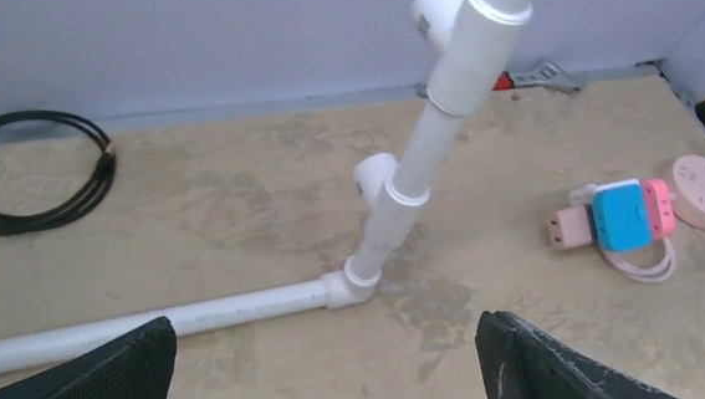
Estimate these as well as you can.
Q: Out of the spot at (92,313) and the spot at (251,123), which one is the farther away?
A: Farther: the spot at (251,123)
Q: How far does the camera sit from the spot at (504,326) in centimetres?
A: Estimated at 12.9 centimetres.
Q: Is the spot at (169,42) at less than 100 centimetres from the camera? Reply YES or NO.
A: YES
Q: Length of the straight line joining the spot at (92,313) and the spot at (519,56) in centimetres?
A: It comes to 62.9 centimetres.
